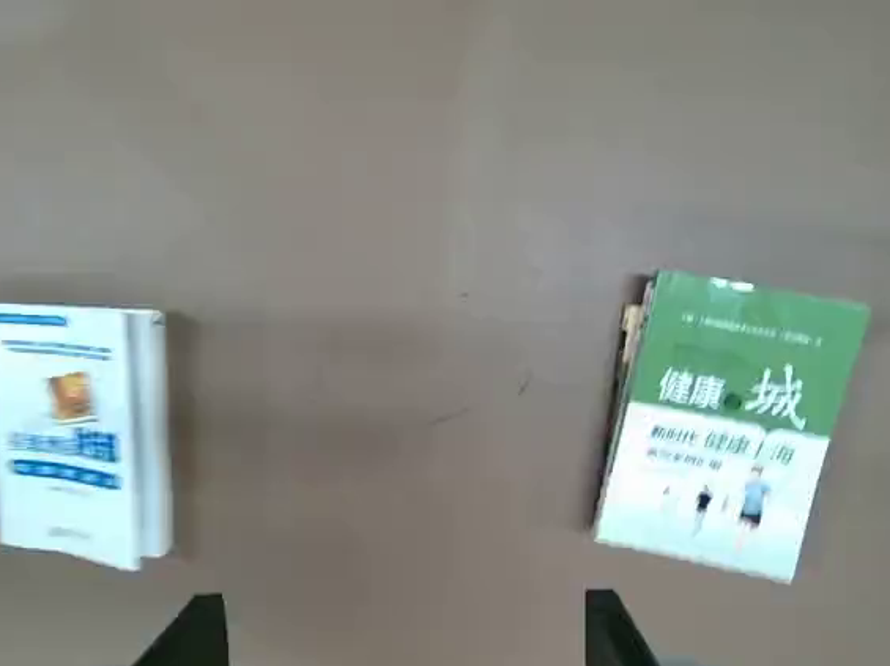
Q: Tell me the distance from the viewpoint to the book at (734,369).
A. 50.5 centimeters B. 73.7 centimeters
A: A.
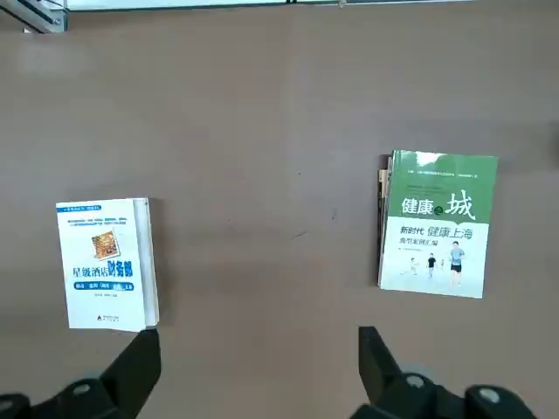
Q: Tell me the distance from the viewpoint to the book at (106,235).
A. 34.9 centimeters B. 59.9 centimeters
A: B.
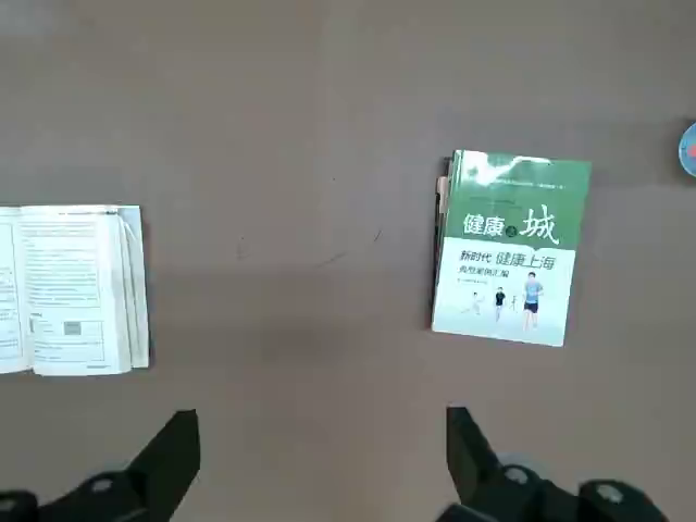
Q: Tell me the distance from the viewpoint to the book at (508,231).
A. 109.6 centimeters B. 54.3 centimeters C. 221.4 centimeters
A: B.
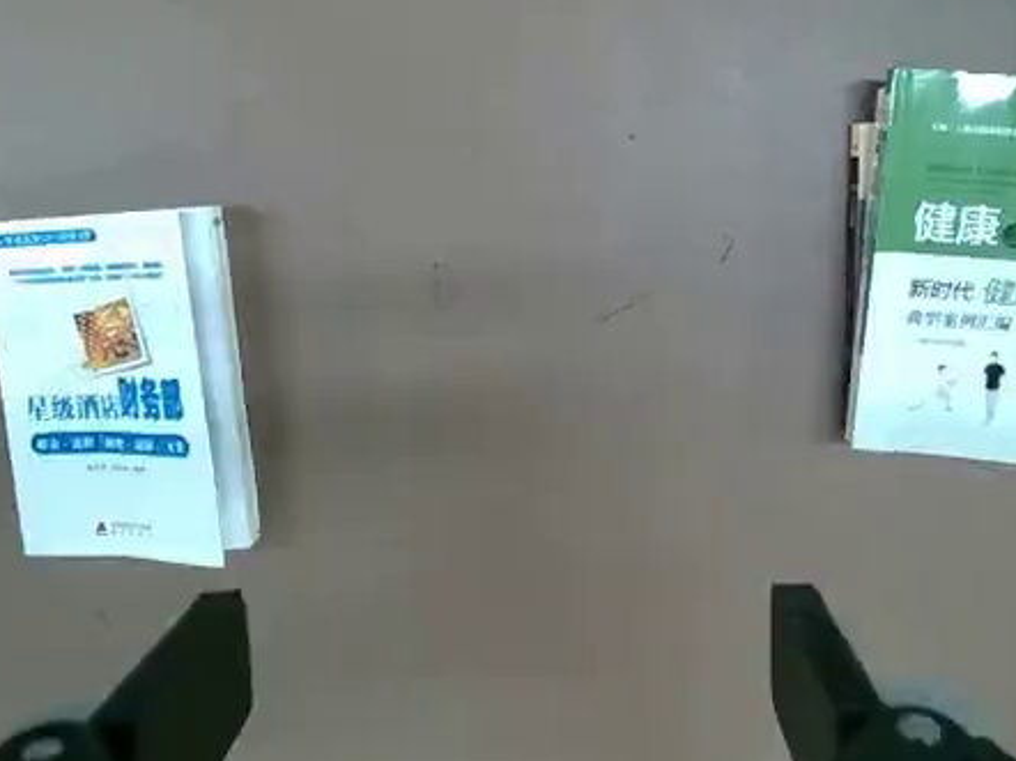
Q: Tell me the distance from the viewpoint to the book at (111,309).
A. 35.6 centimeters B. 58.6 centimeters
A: B.
